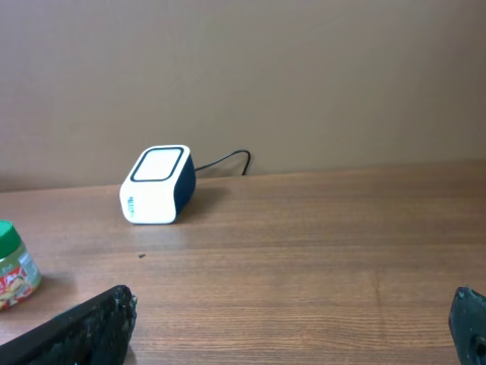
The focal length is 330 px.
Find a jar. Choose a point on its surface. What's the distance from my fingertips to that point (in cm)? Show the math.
Where the fingertips would meet: at (291, 302), depth ≈ 9.5 cm
Jar: at (6, 277), depth ≈ 35.7 cm
Ahead = object depth − fingertip depth = 35.7 − 9.5 = 26.2 cm
Right of the fingertips ≈ -31.3 cm
Down from the fingertips ≈ 7.0 cm
Distance = √(ahead² + right² + down²) = √(26.2² + (-31.3)² + 7.0²) = 41.4 cm
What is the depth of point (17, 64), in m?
0.583
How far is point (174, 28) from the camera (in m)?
0.545
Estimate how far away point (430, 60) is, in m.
0.548
